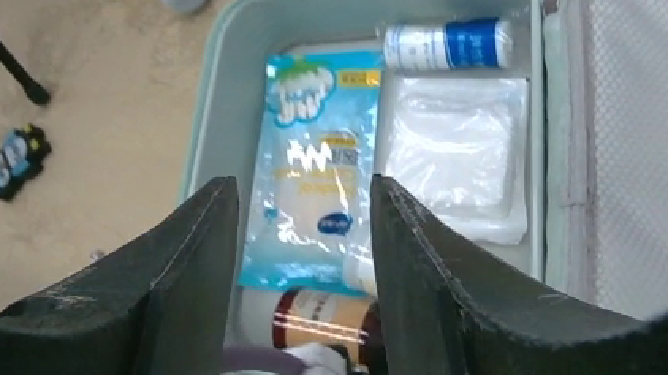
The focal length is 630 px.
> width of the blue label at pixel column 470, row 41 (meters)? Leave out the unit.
0.031
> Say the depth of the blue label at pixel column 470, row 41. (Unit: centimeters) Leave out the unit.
39.6
